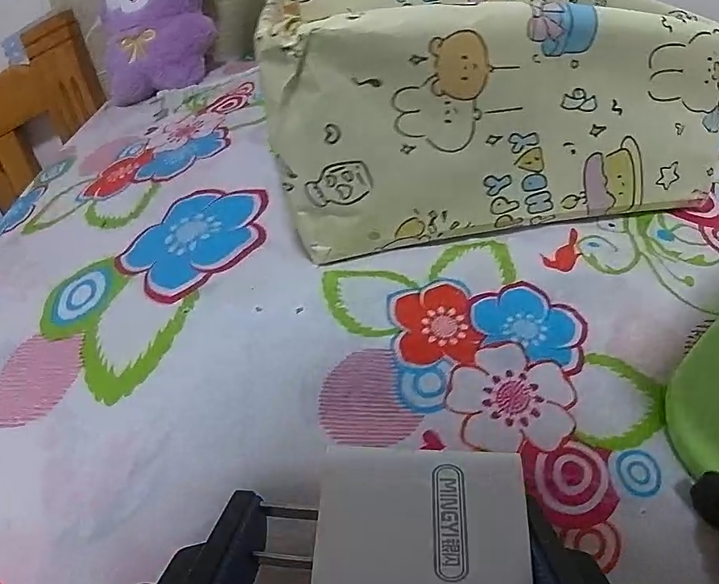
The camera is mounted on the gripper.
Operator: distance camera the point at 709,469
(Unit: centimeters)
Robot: The point at 709,469 sits about 10.6 cm away.
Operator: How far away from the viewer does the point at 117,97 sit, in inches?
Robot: Looks like 19.7 in.
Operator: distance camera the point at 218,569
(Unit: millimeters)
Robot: 80 mm from the camera.
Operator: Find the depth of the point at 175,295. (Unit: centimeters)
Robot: About 21.0 cm.
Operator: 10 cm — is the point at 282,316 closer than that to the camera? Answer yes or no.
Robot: no
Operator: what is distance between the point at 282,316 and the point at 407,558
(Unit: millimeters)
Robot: Close to 115 mm.
